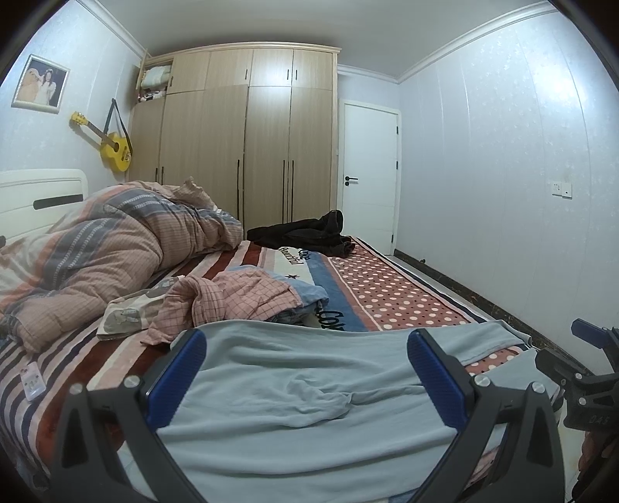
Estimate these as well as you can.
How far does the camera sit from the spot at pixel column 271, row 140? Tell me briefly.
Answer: The depth is 1.98 metres.
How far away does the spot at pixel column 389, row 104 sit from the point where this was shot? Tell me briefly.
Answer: I'd say 2.55 metres.
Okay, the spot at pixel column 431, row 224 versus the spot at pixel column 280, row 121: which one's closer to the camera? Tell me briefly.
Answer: The spot at pixel column 280, row 121 is nearer.
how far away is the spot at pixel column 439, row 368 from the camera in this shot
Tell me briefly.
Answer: It's roughly 0.08 metres from the lens.
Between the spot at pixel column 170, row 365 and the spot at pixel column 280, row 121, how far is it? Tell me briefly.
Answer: approx 2.30 metres
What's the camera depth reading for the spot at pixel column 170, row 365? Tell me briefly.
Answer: Estimated at 0.08 metres.
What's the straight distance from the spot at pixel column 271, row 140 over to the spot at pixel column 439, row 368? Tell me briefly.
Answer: Straight line: 2.26 metres.
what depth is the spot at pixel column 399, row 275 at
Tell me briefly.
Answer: About 0.87 metres.
